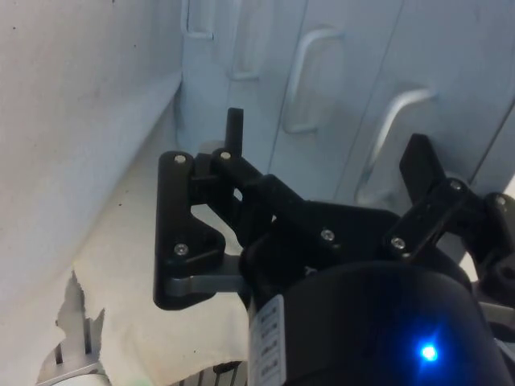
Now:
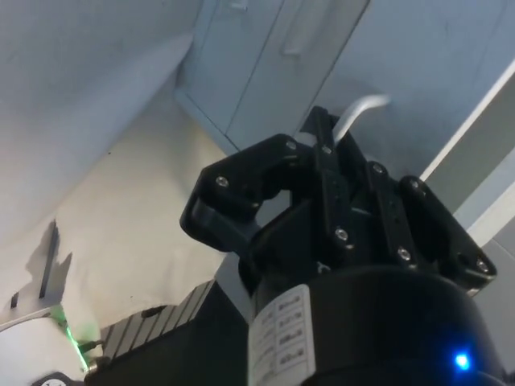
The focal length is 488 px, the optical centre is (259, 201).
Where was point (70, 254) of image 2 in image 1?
[103, 310]
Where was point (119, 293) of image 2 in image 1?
[178, 348]
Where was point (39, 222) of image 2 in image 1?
[55, 278]
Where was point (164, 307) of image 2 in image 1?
[238, 363]
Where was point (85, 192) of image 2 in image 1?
[104, 246]
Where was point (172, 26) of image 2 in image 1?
[154, 66]
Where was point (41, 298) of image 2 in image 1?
[88, 353]
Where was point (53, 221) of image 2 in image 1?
[73, 277]
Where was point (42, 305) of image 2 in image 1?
[89, 360]
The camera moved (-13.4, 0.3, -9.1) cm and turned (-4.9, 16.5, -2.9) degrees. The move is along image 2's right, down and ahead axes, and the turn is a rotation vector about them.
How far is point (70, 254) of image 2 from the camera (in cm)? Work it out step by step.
In image 1: (103, 310)
Lens distortion: small
Corrected for the turn = (103, 310) rotated by (4.9, -16.5, 2.9) degrees = (-74, 267)
Parallax in x = -74 - 70 = -144 px
Pixels from centre = -74 - 259 = -333 px
Depth = (focal length * move right - pixels from centre * move ahead) / parallax = (488 * (-13.4) - (-333) * (-9.1)) / (-144) = (-6539.2 - 3030.3) / (-144) = -9569.5 / (-144) = 66.5 cm
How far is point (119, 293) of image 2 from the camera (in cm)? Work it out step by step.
In image 1: (178, 348)
Lens distortion: small
Corrected for the turn = (178, 348) rotated by (4.9, -16.5, 2.9) degrees = (18, 307)
Parallax in x = 18 - 119 = -101 px
Pixels from centre = 18 - 259 = -241 px
Depth = (focal length * move right - pixels from centre * move ahead) / parallax = (488 * (-13.4) - (-241) * (-9.1)) / (-101) = (-6539.2 - 2193.1) / (-101) = -8732.3 / (-101) = 86.5 cm
